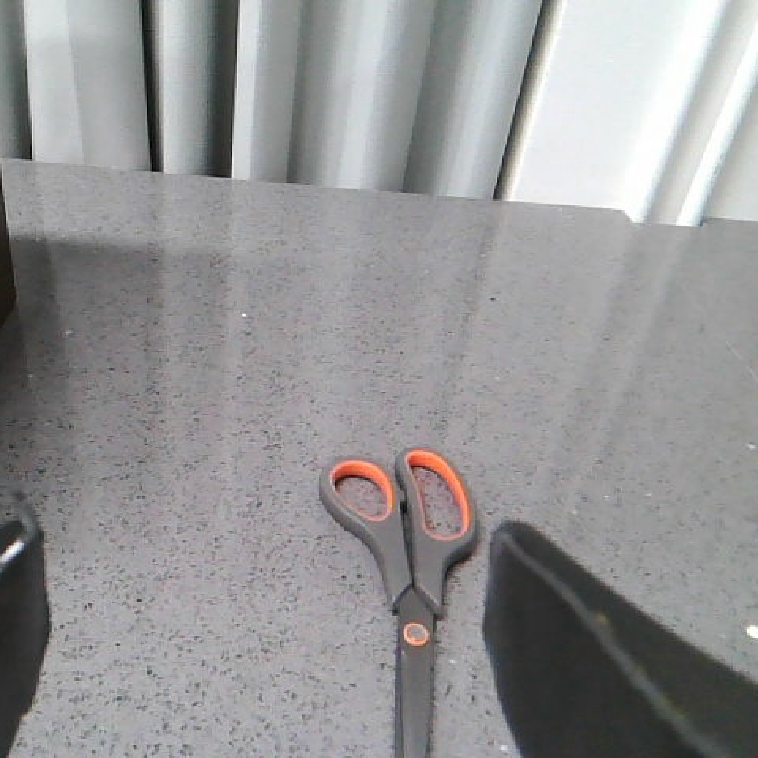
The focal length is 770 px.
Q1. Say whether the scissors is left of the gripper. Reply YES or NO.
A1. NO

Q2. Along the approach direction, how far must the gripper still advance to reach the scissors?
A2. around 0.21 meters

